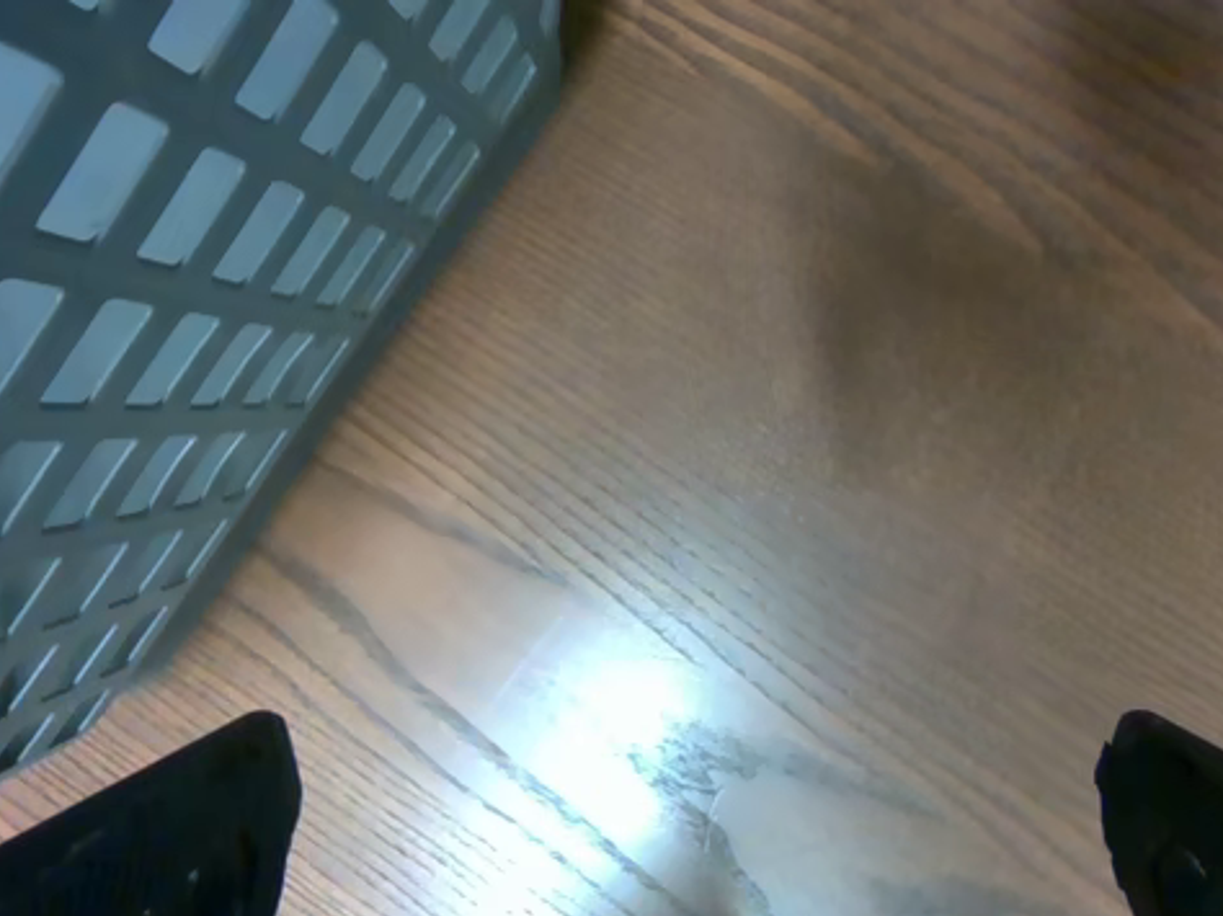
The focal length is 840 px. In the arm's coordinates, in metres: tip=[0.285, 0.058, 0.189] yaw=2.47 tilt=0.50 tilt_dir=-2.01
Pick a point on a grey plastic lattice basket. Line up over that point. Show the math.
Grey plastic lattice basket: at (171, 179)
Going straight down, the gripper lands at: (759, 580)
Gap right in the image ≈ -0.106 m
Gap up in the image ≈ 0.090 m
Image right, in the arm's axes = (cos(yaw), sin(yaw)) = (cos(2.47), sin(2.47)) = (-0.783, 0.622)
Image up, in the arm's axes = (-sin(yaw), cos(yaw)) = (-0.622, -0.783)
Move = gap right * image right + gap up * image up = -0.106 * (-0.783, 0.622) + 0.090 * (-0.622, -0.783) = (0.027, -0.136) m
Goal = tip + move = (0.285, 0.058) + (0.027, -0.136) = (0.312, -0.078) m
Distance to move = sqrt(0.027^2 + (-0.136)^2) = 0.139 m
Already lined up (within 0.02 m)? 0.139 >= 0.02, so no
